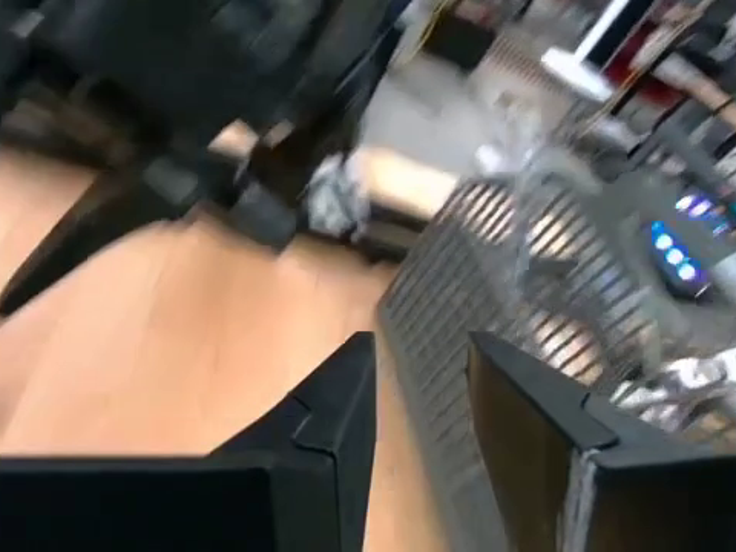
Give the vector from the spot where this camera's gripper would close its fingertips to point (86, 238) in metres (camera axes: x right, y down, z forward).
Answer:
(-0.115, -0.032, 0.075)

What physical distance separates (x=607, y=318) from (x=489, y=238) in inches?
3.39

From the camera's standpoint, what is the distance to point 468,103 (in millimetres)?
3276

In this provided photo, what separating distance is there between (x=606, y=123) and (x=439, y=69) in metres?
1.260

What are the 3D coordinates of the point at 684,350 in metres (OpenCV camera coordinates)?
(0.166, 0.039, 0.259)

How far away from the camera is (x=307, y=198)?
16.88 inches

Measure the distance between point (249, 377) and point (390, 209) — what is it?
0.227m

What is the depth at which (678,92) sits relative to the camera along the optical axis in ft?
10.714

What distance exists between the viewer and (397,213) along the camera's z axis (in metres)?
0.476

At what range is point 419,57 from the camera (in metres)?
3.403

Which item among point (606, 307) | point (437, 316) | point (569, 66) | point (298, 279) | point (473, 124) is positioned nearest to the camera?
point (606, 307)

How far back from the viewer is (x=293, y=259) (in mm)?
407

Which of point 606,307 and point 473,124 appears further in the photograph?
point 473,124

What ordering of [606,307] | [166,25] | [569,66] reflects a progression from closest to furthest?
[166,25] → [606,307] → [569,66]

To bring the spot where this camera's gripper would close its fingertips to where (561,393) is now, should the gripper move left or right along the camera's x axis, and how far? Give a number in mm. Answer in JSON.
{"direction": "right", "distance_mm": 19}

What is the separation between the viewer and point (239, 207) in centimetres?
20.8

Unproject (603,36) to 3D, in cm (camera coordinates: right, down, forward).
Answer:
(121.1, -123.5, 253.2)

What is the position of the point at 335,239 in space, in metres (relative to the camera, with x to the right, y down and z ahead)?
(-0.029, -0.032, 0.439)

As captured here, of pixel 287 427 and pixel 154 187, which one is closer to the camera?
pixel 287 427

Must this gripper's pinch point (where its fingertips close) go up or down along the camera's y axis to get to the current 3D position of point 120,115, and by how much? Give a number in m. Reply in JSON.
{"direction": "up", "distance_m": 0.076}

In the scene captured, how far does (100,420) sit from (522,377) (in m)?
0.252

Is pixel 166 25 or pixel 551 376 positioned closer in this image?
pixel 551 376

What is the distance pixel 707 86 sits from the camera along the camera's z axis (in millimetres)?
3099

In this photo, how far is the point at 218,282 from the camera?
1.171ft

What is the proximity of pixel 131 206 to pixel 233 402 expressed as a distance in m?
0.156

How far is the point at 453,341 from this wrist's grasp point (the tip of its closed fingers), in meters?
0.227

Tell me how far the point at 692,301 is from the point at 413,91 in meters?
2.950
